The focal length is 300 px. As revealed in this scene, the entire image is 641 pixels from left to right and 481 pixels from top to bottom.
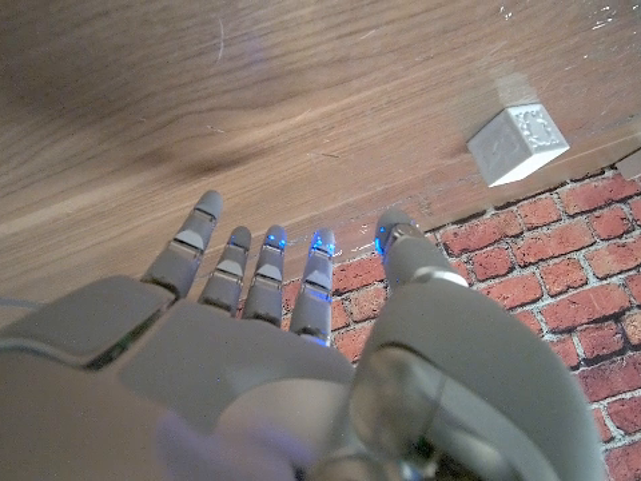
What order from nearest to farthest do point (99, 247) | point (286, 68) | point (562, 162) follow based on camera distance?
point (286, 68) → point (99, 247) → point (562, 162)

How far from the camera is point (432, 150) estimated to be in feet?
1.13

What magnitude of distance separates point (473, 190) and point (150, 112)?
533 mm

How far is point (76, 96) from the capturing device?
136mm

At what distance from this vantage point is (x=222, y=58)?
0.493 ft

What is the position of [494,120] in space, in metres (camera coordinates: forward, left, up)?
(0.330, -0.177, 0.113)

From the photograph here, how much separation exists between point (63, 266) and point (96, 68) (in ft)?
0.74

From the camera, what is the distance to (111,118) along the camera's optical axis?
0.503 feet

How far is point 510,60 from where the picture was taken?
25.2cm

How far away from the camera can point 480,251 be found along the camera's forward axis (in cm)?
72.8

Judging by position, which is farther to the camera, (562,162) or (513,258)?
(513,258)

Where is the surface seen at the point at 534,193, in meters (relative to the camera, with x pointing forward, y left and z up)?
(0.761, -0.498, 0.101)

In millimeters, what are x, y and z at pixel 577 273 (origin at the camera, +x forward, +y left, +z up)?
(721, -563, -69)

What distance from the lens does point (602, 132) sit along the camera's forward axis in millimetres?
517

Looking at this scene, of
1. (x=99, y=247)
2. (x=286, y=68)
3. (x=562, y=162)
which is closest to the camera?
(x=286, y=68)

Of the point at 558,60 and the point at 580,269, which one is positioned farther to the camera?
the point at 580,269

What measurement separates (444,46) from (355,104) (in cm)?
6.3

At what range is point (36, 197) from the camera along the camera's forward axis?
0.587 feet

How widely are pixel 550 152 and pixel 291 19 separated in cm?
29.6

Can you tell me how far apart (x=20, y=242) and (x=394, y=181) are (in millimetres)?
379

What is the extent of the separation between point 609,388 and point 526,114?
25.45 inches

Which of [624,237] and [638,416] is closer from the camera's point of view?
[638,416]

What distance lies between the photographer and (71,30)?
0.11 meters
